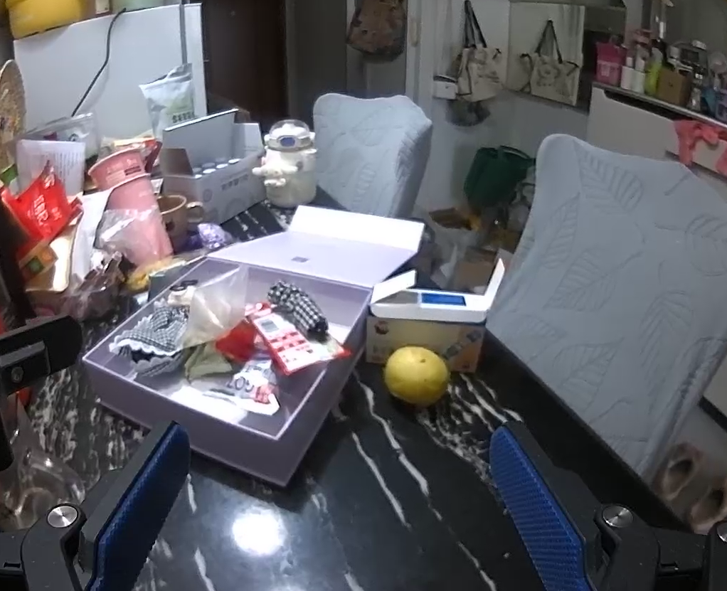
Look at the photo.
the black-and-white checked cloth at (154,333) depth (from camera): 15.7 inches
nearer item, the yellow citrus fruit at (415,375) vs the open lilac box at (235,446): The open lilac box
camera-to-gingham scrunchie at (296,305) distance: 15.7 inches
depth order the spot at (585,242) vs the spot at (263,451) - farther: The spot at (585,242)
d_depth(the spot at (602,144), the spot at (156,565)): 49.7 inches
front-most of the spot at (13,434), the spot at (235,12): The spot at (13,434)
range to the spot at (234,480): 12.7 inches
